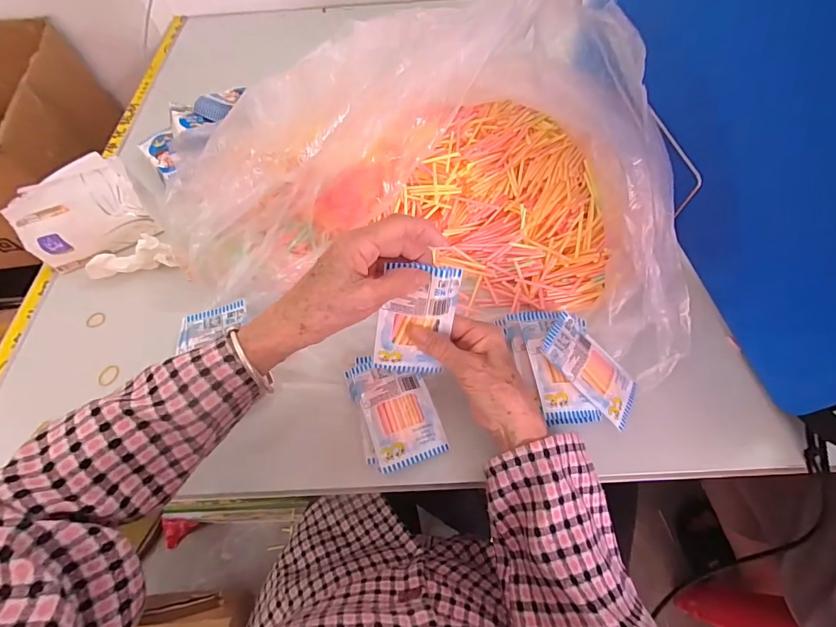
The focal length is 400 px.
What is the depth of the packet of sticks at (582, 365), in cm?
38.2
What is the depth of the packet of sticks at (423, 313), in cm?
34.0
